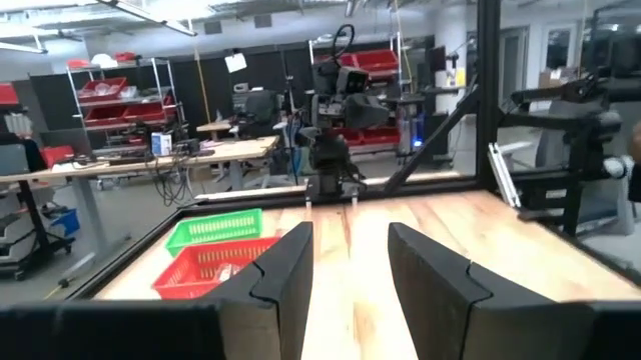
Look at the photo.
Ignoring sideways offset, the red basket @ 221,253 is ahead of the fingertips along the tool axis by 0.325 metres.
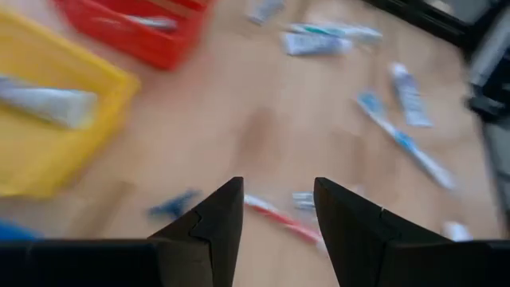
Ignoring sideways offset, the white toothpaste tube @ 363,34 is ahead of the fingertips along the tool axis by 0.363 metres.
